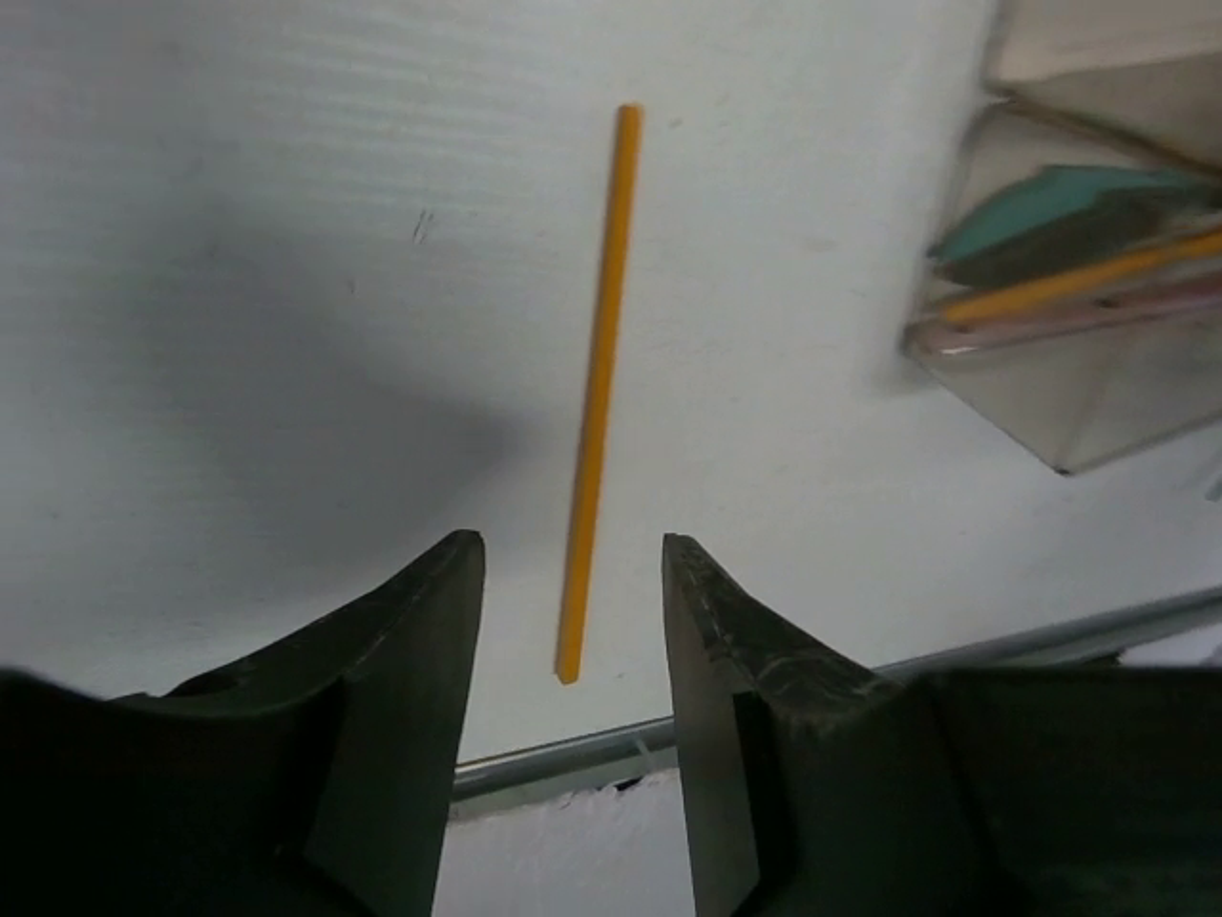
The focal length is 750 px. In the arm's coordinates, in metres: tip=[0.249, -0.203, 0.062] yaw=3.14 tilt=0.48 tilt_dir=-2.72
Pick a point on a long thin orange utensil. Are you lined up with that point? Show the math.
Long thin orange utensil: pixel (579, 564)
Going straight down, the gripper lands at: (488, 414)
Error right in the image ≈ 0.023 m
Error up in the image ≈ -0.064 m
Image right, in the arm's axes = (cos(yaw), sin(yaw)) = (cos(3.14), sin(3.14)) = (-1.000, 0.002)
Image up, in the arm's axes = (-sin(yaw), cos(yaw)) = (-0.002, -1.000)
Move = error right * image right + error up * image up = 0.023 * (-1.000, 0.002) + (-0.064) * (-0.002, -1.000) = (-0.023, 0.064) m
New position = tip + move = (0.249, -0.203) + (-0.023, 0.064) = (0.226, -0.139) m
Distance to move = sqrt((-0.023)^2 + 0.064^2) = 0.068 m
Lined up (within 0.02 m)? 0.068 >= 0.02, so no
